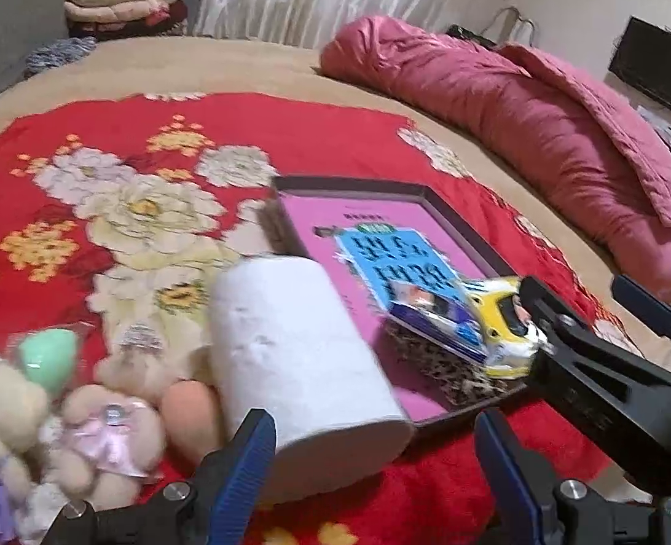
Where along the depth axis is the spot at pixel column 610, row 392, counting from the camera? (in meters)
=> Its depth is about 0.107 meters.
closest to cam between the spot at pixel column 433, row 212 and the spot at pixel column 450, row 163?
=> Going with the spot at pixel column 433, row 212.
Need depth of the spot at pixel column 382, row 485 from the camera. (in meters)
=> Roughly 0.201 meters from the viewpoint.
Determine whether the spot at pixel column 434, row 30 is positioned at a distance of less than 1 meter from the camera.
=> no
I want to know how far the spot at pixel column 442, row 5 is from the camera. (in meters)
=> About 2.638 meters.
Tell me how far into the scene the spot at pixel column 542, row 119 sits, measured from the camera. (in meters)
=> I'd say 0.729 meters.
